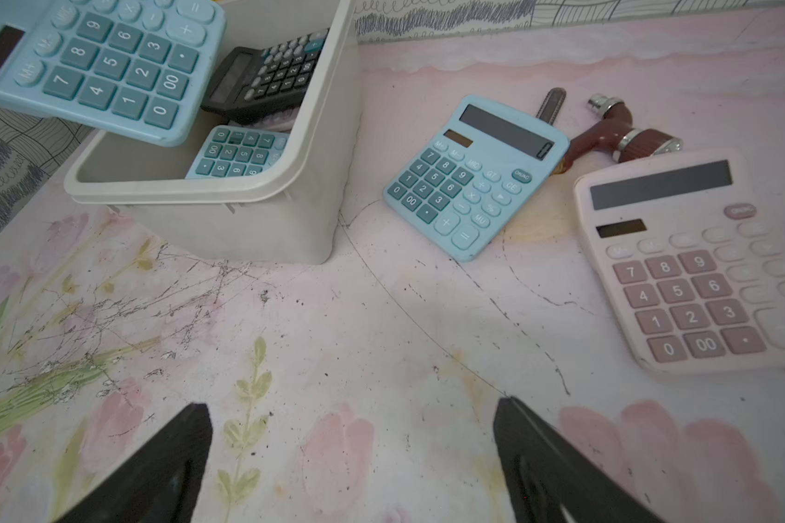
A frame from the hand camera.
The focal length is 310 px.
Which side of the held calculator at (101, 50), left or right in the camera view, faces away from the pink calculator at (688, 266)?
left
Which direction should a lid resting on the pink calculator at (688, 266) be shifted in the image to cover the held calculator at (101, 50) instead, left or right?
left
